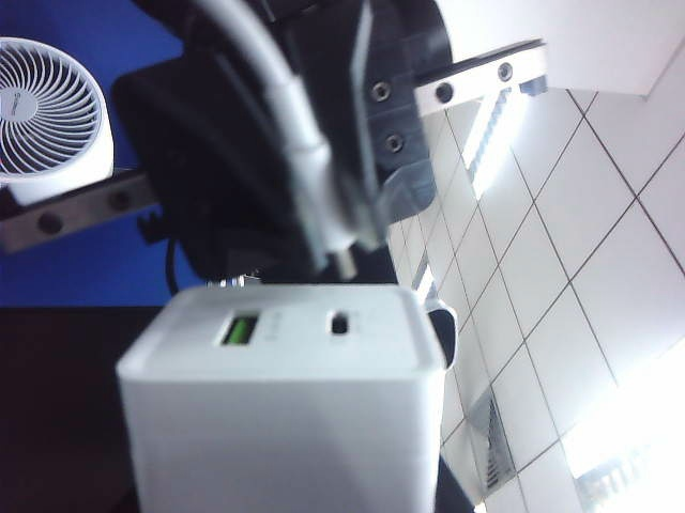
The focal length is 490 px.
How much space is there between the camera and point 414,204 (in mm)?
156

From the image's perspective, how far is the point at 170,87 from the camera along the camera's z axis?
4.27 inches

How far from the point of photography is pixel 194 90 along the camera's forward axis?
0.346ft

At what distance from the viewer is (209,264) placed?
0.439 feet

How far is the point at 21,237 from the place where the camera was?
0.479ft

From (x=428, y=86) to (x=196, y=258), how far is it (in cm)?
9.1

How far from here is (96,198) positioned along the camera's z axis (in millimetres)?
147

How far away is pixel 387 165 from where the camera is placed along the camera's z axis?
14.8cm

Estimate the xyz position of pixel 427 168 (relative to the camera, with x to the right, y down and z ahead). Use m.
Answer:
(0.025, -0.027, 0.152)

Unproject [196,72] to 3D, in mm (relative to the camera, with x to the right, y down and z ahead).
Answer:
(-33, -40, 107)

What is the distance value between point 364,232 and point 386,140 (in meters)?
0.061

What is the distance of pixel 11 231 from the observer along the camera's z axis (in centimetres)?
14.4

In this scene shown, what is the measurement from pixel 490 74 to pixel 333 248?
10.2 cm

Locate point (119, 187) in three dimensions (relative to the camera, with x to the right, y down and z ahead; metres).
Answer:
(-0.068, -0.020, 0.146)

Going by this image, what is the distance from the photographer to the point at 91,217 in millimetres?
148
